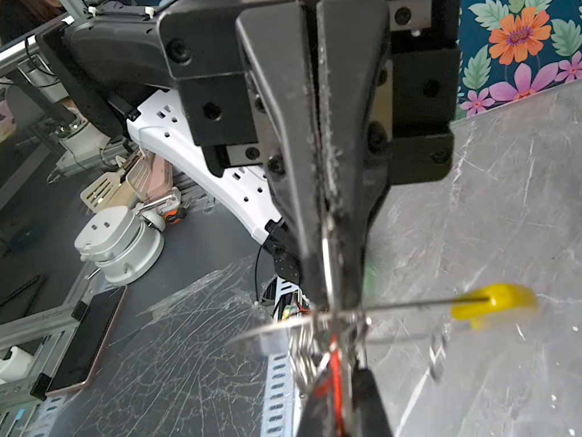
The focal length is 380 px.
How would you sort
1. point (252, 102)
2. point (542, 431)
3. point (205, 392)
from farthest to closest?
point (205, 392) > point (542, 431) > point (252, 102)

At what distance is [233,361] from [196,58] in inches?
18.65

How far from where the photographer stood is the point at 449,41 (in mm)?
128

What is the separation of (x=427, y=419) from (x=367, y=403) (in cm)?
37.1

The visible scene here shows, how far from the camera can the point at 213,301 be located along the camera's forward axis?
62.6cm

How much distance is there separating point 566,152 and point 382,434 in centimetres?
57.8

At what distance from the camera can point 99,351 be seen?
0.666m

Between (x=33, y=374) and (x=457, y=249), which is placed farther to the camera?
(x=33, y=374)

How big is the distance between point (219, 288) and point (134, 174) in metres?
0.403

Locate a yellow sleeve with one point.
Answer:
[498, 302]

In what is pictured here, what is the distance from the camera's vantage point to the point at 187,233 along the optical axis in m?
0.779

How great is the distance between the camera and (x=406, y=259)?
51.4 centimetres

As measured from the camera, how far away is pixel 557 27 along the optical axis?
0.577 meters

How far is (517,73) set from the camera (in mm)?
637

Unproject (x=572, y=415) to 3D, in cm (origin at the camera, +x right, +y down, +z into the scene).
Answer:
(25.2, 16.4, 33.3)

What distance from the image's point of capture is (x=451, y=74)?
0.130 meters

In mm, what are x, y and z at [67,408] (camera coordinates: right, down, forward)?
(-313, 248, 631)

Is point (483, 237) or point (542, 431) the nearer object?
point (542, 431)
